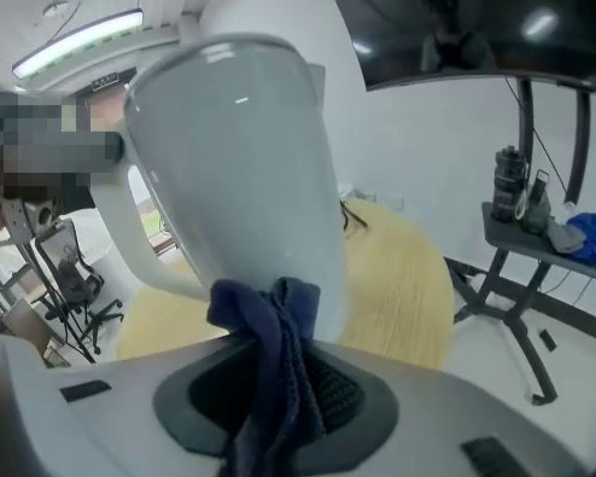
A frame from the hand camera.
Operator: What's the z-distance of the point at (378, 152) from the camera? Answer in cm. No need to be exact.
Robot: approximately 96 cm
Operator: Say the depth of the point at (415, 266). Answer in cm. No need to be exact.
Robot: approximately 23 cm
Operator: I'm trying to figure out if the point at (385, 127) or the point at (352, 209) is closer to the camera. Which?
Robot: the point at (352, 209)
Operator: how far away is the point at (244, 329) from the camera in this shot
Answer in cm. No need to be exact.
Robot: approximately 9 cm
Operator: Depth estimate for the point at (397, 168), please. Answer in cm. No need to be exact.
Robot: approximately 93 cm
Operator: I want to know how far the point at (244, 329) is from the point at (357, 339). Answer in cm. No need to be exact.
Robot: approximately 13 cm
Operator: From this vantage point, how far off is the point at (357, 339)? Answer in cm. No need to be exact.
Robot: approximately 17 cm
